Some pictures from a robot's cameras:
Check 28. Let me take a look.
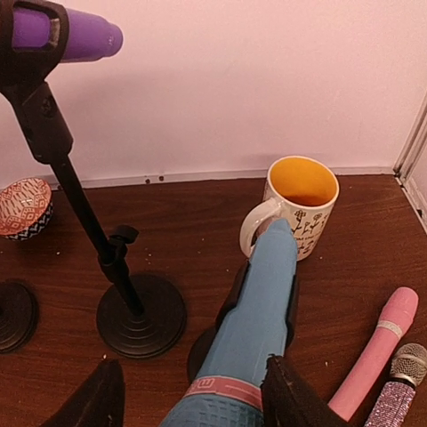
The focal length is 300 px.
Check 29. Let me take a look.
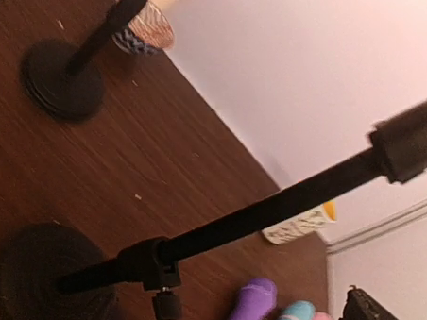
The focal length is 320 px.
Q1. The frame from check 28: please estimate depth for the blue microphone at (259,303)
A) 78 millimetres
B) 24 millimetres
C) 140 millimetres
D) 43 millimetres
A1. C)

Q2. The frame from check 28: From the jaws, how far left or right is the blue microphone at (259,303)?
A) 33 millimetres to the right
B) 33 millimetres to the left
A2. A)

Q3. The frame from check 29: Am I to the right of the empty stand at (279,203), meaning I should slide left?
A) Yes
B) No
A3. B)

